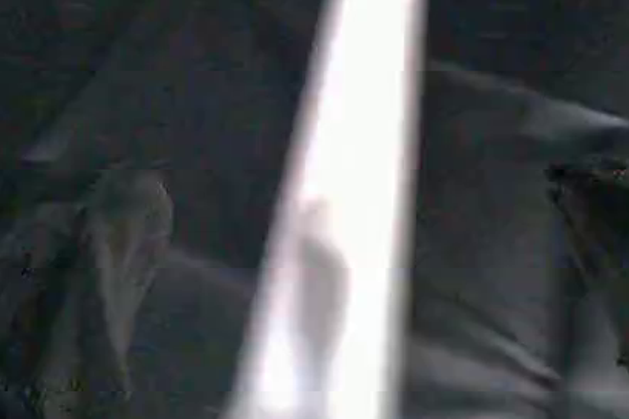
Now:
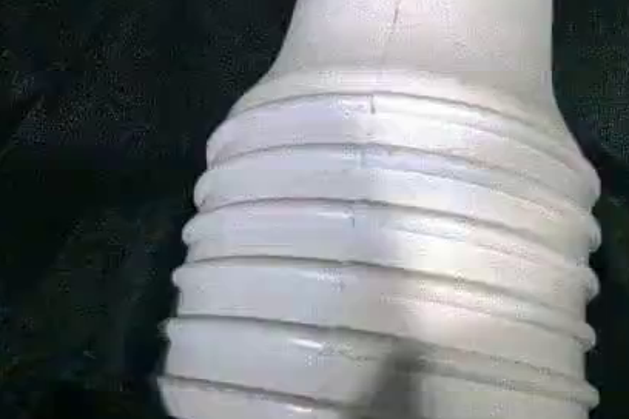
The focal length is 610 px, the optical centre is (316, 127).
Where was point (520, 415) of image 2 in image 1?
out of view
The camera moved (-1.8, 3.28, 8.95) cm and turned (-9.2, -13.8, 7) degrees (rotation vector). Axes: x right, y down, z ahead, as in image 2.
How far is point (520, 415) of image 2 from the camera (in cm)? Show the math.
Same point in image 1: out of view, so can't triangulate
Estimated depth ≈ 5.9 cm
